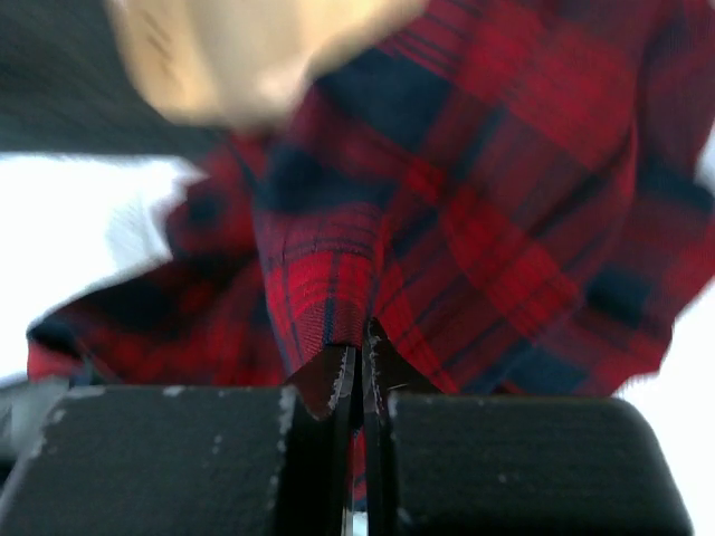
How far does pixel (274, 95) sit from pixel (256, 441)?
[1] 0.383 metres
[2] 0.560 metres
1
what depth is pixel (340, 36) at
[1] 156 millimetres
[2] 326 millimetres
2
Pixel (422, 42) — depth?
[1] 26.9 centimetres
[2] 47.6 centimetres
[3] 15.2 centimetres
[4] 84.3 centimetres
1
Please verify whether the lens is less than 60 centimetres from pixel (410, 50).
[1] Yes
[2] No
1
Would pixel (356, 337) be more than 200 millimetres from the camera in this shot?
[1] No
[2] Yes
1
